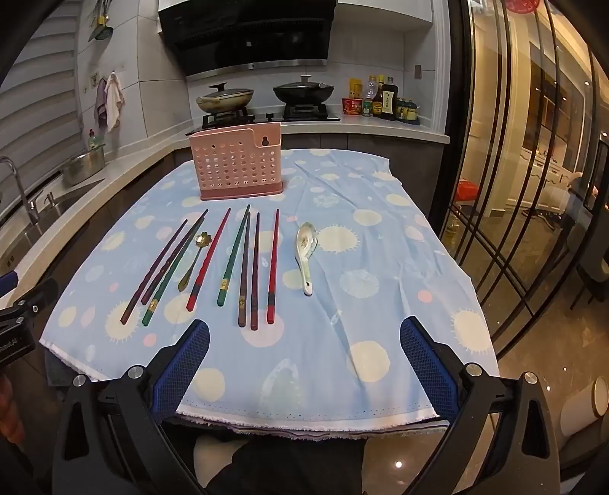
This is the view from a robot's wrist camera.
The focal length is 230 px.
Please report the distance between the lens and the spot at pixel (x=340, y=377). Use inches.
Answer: Estimated at 7.7 inches.
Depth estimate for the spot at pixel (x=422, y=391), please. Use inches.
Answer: The depth is 6.9 inches.
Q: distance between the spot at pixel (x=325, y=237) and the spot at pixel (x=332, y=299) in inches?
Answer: approx 4.8 inches
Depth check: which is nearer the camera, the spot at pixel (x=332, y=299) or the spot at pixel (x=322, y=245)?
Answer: The spot at pixel (x=332, y=299) is closer.
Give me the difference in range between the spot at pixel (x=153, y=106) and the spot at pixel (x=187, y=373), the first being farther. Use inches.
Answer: 28.9 inches more distance.
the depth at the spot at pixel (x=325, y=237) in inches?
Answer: Maybe 14.1 inches.
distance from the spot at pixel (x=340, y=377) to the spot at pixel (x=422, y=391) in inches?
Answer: ~3.2 inches
